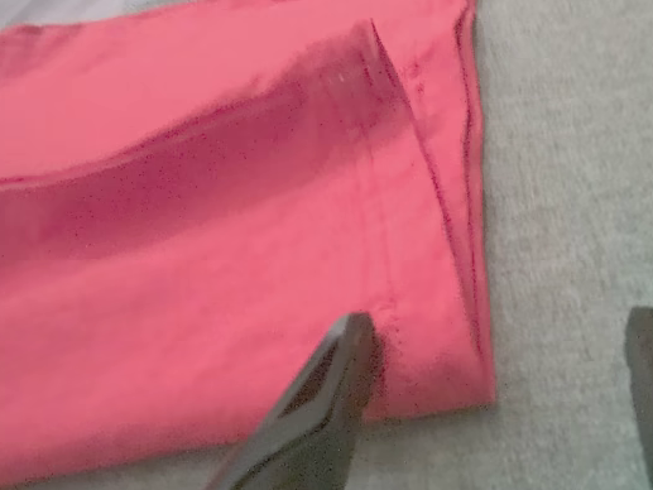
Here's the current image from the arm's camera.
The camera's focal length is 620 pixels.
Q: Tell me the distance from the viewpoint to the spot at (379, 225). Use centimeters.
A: about 13.5 cm
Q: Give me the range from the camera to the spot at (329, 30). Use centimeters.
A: about 22.7 cm
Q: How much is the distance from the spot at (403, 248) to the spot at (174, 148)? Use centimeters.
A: about 6.5 cm
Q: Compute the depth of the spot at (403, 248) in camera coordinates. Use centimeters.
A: about 12.7 cm
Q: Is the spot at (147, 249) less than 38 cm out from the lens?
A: yes
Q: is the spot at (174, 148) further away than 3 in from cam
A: yes
